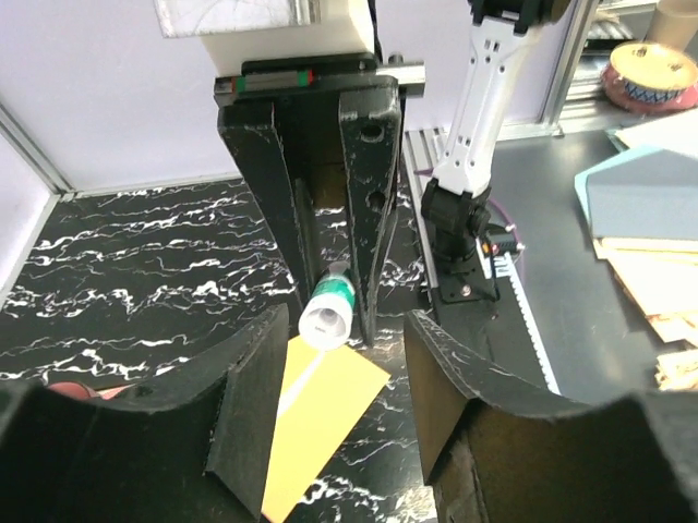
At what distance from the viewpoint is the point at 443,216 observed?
0.560 m

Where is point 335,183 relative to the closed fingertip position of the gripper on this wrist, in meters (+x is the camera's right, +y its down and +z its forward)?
(-0.006, -0.060, 0.062)

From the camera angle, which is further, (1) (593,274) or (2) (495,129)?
(1) (593,274)

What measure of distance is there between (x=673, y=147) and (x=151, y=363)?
0.887 m

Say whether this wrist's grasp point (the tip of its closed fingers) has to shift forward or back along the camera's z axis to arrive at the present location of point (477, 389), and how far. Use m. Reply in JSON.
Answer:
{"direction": "back", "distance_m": 0.069}

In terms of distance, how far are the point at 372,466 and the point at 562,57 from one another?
739 mm

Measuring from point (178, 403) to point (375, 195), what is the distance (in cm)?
12.6

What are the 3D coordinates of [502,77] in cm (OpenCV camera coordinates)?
(15.9, -19.7, 44.4)

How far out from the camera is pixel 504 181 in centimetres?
75.8

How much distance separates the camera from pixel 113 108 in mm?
779

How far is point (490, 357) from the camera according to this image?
56.3 cm

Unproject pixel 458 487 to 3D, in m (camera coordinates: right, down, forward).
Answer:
(0.019, 0.040, 0.076)

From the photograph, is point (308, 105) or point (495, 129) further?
point (495, 129)

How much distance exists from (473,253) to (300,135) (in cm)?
52.2

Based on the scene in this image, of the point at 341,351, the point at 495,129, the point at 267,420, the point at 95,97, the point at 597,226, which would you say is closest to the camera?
the point at 267,420

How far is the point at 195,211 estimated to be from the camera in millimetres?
792

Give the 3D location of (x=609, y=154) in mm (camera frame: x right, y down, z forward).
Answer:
(474, -204, 771)

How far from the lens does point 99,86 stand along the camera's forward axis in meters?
0.744

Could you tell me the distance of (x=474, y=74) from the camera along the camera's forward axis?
456mm

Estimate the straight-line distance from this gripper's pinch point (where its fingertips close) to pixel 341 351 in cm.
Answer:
45.4

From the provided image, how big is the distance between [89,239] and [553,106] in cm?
91.5

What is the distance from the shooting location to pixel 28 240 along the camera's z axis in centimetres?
79.5

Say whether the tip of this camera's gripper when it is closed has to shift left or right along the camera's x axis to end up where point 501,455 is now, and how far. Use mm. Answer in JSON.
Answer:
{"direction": "right", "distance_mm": 21}

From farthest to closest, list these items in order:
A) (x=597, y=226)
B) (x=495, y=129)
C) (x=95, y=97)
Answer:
(x=95, y=97) → (x=597, y=226) → (x=495, y=129)

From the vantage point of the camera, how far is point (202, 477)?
0.069 meters

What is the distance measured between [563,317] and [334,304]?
524 millimetres

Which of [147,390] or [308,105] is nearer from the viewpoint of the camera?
[147,390]
